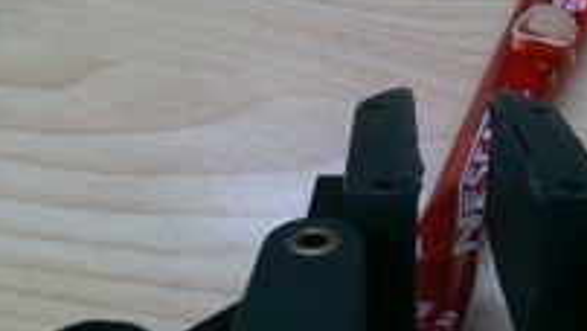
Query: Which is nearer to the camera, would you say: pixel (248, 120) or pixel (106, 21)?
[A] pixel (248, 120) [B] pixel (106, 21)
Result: A
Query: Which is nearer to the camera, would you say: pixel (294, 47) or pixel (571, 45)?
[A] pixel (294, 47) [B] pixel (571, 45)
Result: B
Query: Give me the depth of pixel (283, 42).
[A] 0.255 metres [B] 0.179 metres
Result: B
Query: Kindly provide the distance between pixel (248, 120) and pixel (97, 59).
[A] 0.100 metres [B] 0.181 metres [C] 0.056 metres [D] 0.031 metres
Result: C
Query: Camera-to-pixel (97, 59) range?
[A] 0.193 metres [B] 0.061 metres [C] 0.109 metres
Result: A
